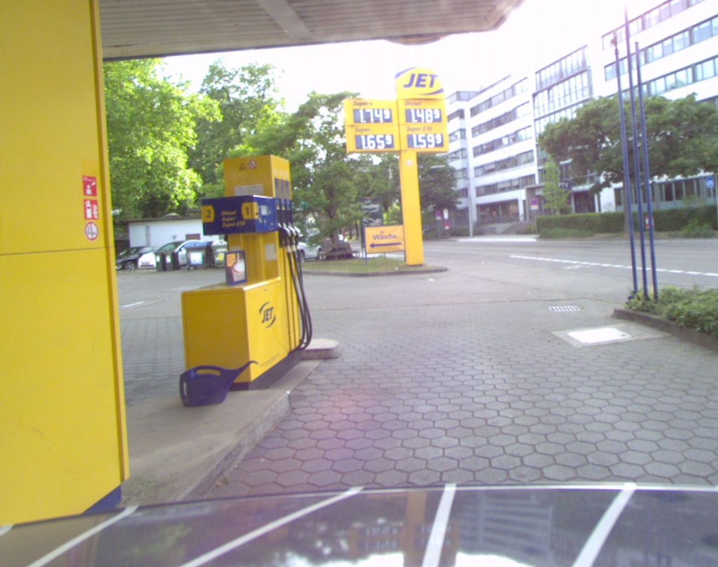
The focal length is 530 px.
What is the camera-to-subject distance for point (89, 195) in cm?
296

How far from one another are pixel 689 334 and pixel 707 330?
0.22 meters

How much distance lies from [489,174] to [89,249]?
77131 mm

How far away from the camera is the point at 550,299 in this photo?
37.5 feet

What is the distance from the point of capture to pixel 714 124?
2638 cm

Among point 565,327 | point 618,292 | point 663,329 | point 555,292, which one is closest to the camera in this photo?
point 663,329

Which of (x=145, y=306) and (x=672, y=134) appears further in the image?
(x=672, y=134)

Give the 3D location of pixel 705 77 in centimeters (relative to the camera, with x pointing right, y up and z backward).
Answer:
(2777, 1623, -3679)

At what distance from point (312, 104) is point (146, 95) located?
1933cm

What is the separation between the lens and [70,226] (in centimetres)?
284

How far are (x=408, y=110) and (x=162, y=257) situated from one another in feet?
51.8

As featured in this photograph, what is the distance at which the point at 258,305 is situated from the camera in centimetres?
536

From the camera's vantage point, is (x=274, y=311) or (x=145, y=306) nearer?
(x=274, y=311)

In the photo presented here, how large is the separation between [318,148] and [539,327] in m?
19.3

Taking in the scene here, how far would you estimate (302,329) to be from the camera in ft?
19.7

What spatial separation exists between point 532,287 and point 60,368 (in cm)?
1299

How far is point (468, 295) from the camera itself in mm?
13241

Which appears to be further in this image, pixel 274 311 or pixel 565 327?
pixel 565 327

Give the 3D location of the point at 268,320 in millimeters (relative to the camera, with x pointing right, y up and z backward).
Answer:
(-810, -337, -5521)

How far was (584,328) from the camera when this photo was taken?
8.05 metres

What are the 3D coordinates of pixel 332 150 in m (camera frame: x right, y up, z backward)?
(-1.04, 6.48, -25.85)

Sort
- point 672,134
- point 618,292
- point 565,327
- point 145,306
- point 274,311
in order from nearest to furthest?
point 274,311 < point 565,327 < point 618,292 < point 145,306 < point 672,134

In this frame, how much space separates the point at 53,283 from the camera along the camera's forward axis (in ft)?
8.98
